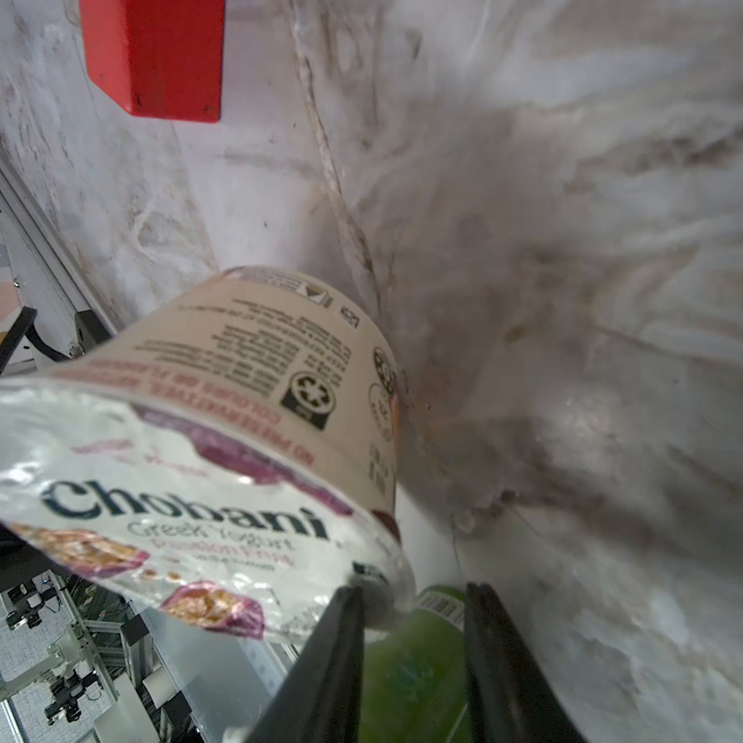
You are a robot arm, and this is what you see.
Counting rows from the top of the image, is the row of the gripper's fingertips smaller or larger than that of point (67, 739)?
The row number is smaller for the gripper's fingertips.

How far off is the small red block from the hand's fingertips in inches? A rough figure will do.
Estimated at 6 inches.

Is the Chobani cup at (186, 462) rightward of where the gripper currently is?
No

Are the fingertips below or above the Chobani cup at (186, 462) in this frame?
The fingertips appear below the Chobani cup at (186, 462) in the frame.

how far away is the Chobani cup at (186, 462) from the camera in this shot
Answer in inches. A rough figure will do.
Maybe 3 inches.

